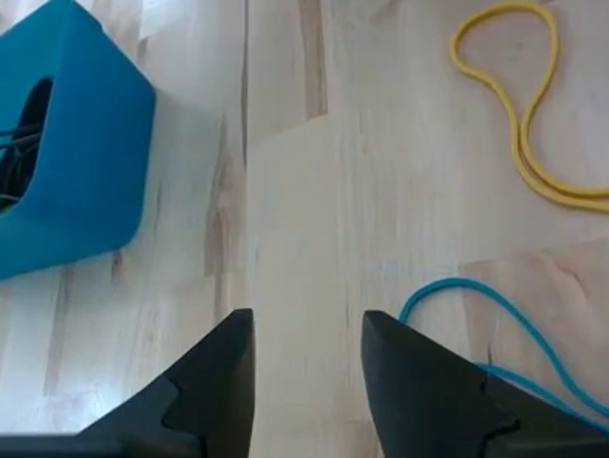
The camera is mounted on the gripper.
whats the distance gripper tips -> the blue bin @ <71, 218>
A rough figure will do.
6 inches

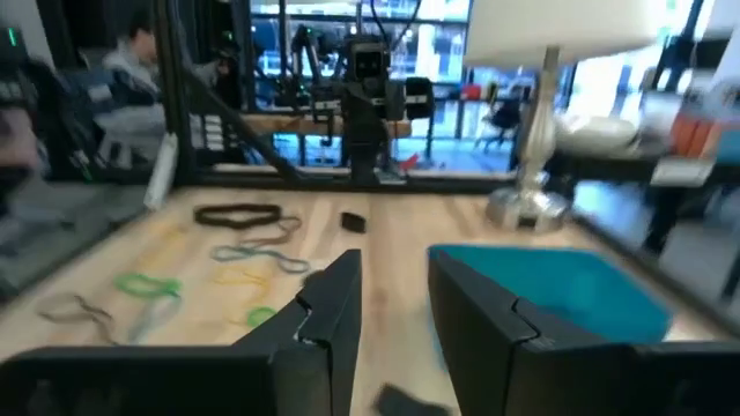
whats the distance gripper tips -> the blue bin @ <567, 279>
A rough figure will do.
14 inches

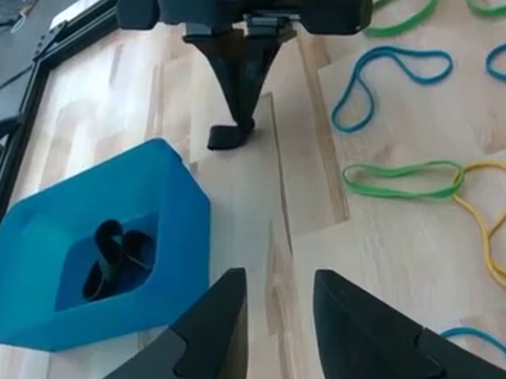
whats the distance gripper tips -> the blue bin @ <81, 204>
A rough figure will do.
13 inches

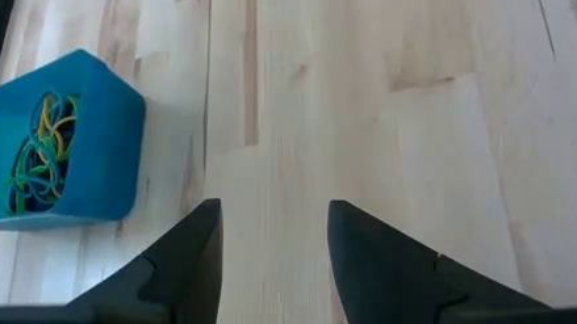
whats the distance gripper tips -> the blue bin @ <100, 180>
A rough figure will do.
9 inches

